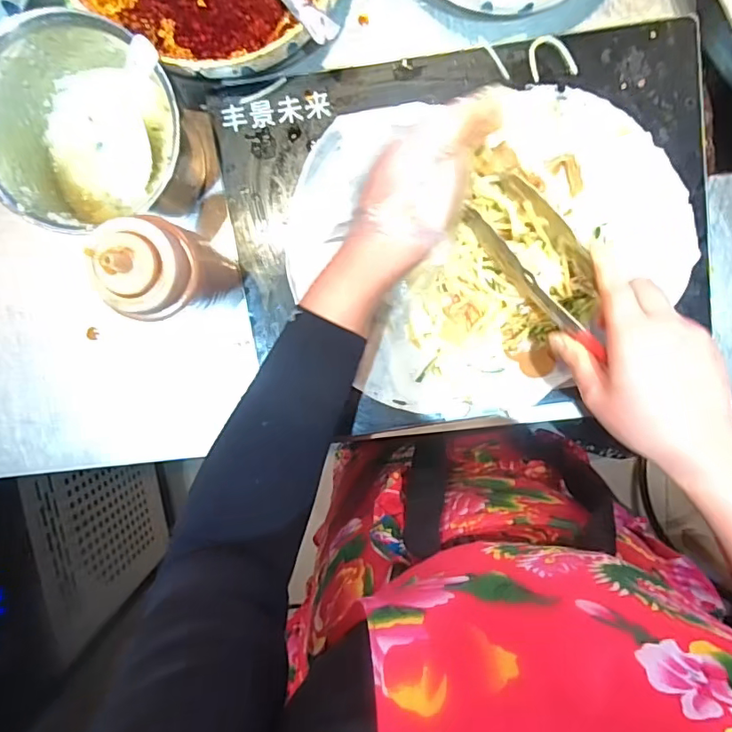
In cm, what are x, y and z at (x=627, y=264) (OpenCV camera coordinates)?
(22.2, -8.5, 43.9)

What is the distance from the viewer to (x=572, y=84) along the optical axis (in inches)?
16.96

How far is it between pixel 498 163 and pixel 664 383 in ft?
0.68

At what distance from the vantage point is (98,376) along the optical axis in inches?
19.75

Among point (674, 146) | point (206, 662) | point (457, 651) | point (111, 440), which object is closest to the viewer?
point (457, 651)

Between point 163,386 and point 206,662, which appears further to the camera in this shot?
point 163,386

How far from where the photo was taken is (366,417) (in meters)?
0.46

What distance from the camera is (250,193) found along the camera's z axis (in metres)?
0.45

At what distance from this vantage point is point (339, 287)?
33.9cm

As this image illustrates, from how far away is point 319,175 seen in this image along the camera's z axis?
0.44 m

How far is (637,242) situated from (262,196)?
12.40 inches

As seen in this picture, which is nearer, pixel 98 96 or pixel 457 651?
pixel 457 651

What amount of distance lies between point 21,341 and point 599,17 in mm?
577

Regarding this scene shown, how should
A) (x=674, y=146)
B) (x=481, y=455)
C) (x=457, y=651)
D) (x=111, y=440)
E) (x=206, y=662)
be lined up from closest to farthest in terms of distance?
(x=457, y=651), (x=206, y=662), (x=674, y=146), (x=111, y=440), (x=481, y=455)

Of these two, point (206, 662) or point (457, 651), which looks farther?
point (206, 662)

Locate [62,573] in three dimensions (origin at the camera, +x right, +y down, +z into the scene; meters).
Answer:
(-0.459, 0.317, 0.807)

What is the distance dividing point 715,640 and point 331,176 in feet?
1.30

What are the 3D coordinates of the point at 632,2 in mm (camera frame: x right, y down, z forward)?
(225, -303, 447)

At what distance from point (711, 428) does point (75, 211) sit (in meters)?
0.51

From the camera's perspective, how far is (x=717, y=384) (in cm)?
32.1

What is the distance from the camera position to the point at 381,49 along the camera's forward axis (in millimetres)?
461

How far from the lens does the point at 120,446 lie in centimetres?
50.7

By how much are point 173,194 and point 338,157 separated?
0.14 m
